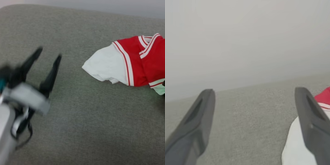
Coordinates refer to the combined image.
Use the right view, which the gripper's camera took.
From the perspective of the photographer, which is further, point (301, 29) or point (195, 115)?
point (301, 29)

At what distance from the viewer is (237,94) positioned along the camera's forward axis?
381 millimetres

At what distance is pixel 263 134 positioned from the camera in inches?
11.71

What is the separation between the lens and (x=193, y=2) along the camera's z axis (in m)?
0.466

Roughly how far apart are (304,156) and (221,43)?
0.368 meters

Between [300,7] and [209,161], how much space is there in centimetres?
43.1

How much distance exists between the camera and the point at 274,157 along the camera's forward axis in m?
0.267

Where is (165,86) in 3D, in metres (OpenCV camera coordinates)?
(-0.226, 0.009, 0.574)

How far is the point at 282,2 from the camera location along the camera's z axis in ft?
1.644

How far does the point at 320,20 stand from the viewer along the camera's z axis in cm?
54.9

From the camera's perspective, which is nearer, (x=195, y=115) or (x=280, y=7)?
(x=195, y=115)

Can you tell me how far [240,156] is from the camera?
274mm

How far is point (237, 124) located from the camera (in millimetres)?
318

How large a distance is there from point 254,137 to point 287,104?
0.086 metres

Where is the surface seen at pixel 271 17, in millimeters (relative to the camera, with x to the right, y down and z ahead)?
(64, -172, 520)

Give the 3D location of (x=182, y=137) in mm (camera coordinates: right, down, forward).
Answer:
(-24, 20, 77)

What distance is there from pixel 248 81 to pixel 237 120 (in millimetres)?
302

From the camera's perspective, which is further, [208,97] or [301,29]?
[301,29]

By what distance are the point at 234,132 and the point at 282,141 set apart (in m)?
0.071

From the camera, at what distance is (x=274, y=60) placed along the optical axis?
598 mm

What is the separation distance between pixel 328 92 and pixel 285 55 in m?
0.254
